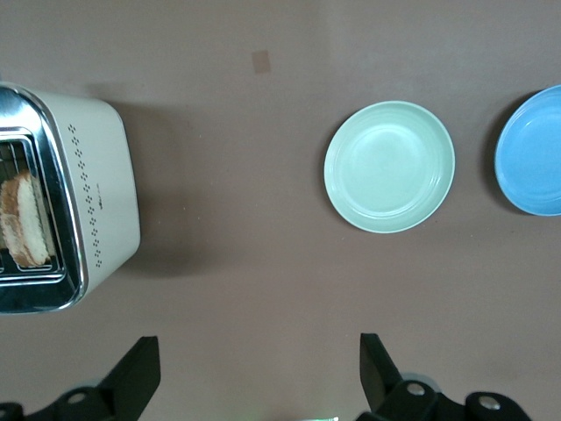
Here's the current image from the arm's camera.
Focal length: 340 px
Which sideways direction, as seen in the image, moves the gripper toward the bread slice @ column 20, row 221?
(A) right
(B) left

(B)

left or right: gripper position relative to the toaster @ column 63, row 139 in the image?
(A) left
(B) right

(B)

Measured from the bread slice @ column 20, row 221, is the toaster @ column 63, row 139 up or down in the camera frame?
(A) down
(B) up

(B)

